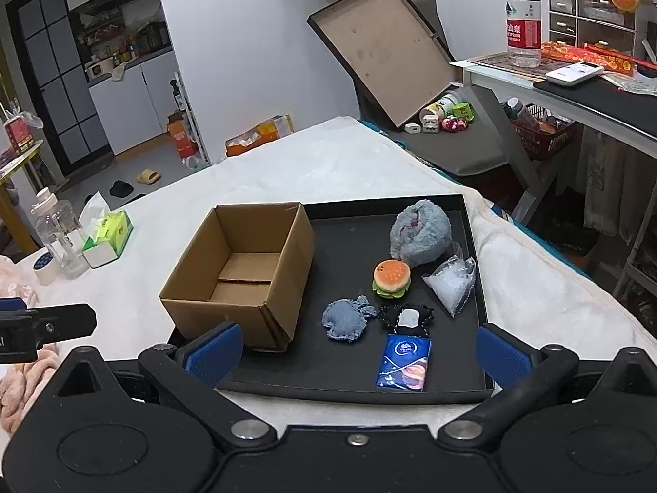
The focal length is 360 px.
**Question:** Let's figure out how wide the blue tissue pack at (x=406, y=357) is. In cm, please.
**Answer:** 5.1 cm

**Question:** What is the distance between the camera and the brown cardboard box at (x=243, y=270) in cm?
**Answer:** 56.6 cm

**Question:** Please determine how far apart the brown cardboard box at (x=243, y=270) and the blue tissue pack at (x=406, y=357) are. In cm, please.
**Answer:** 30.5 cm

